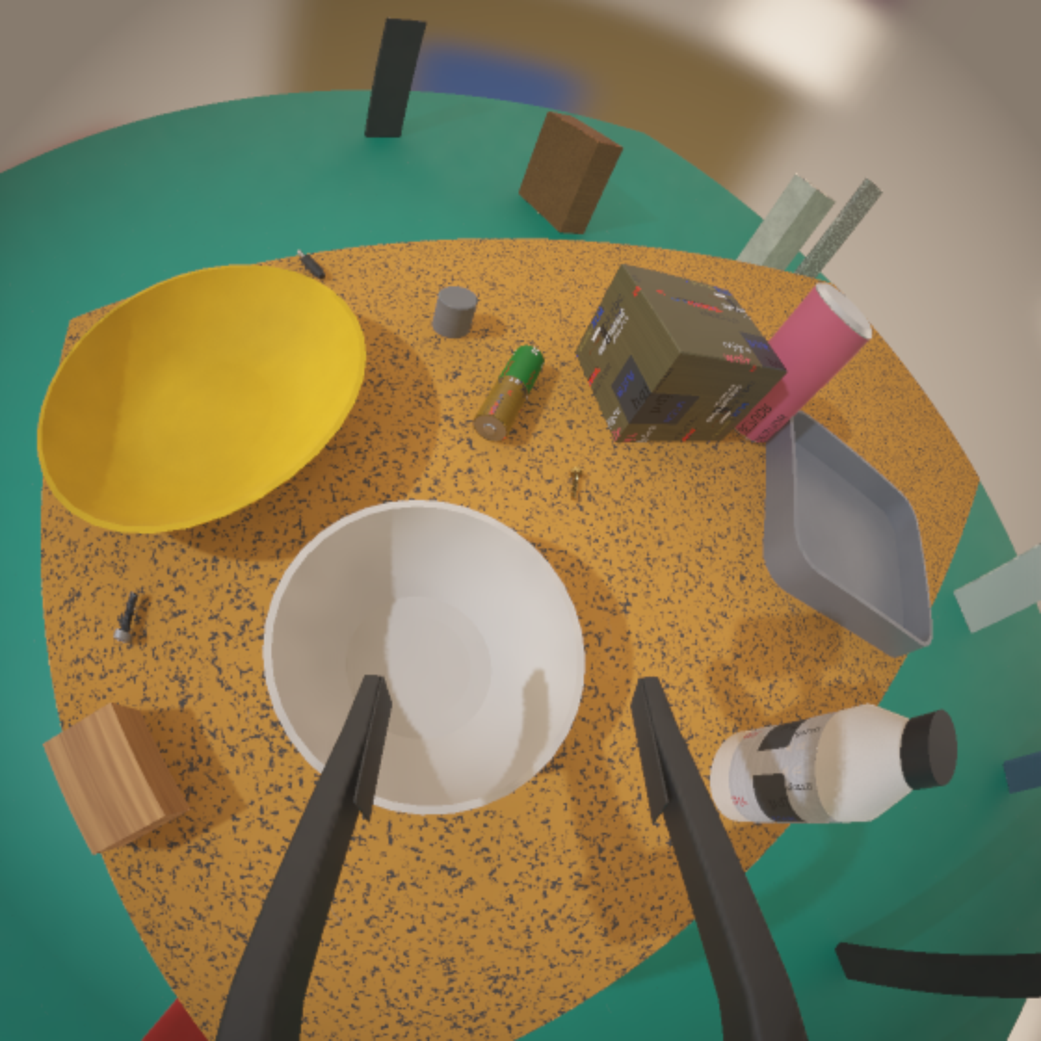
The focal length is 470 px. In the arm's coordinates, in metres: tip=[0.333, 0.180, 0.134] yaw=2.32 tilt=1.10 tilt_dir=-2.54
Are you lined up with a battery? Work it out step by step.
Battery: pixel (508, 395)
Going straight down, the gripper lands at: (458, 717)
Gap right in the picture ≈ 0.015 m
Gap up in the picture ≈ 0.169 m
Picture right, in the arm's axes = (cos(yaw), sin(yaw)) = (cos(2.32), sin(2.32)) = (-0.681, 0.732)
Picture up, in the arm's axes = (-sin(yaw), cos(yaw)) = (-0.732, -0.681)
Move = gap right × picture right + gap up × picture up = 0.015 × (-0.681, 0.732) + 0.169 × (-0.732, -0.681) = (-0.134, -0.104) m
Goal = tip + move = (0.333, 0.180) + (-0.134, -0.104) = (0.199, 0.076) m
Distance to move = √((-0.134)² + (-0.104)²) = 0.170 m
Lined up (within 0.02 m)? 0.170 ≥ 0.02, so no
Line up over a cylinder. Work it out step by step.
Cylinder: pixel (454, 311)
Going straight down, the gripper lands at: (458, 717)
Gap right in the picture ≈ -0.022 m
Gap up in the picture ≈ 0.232 m
Picture right, in the arm's axes = (cos(yaw), sin(yaw)) = (cos(2.32), sin(2.32)) = (-0.681, 0.732)
Picture up, in the arm's axes = (-sin(yaw), cos(yaw)) = (-0.732, -0.681)
Move = gap right × picture right + gap up × picture up = -0.022 × (-0.681, 0.732) + 0.232 × (-0.732, -0.681) = (-0.155, -0.174) m
Goal = tip + move = (0.333, 0.180) + (-0.155, -0.174) = (0.178, 0.006) m
Distance to move = √((-0.155)² + (-0.174)²) = 0.233 m
Lined up before the move (within 0.02 m)? 0.233 ≥ 0.02, so no
